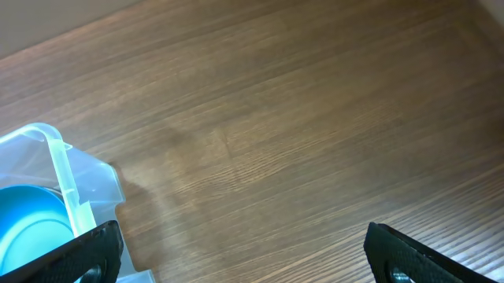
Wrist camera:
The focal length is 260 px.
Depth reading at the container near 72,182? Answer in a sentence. It's roughly 25.1 cm from the lens.
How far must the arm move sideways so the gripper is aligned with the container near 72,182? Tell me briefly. Maybe 17.6 cm left.
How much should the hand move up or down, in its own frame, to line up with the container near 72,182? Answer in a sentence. It's 7.1 cm down in the gripper's frame.
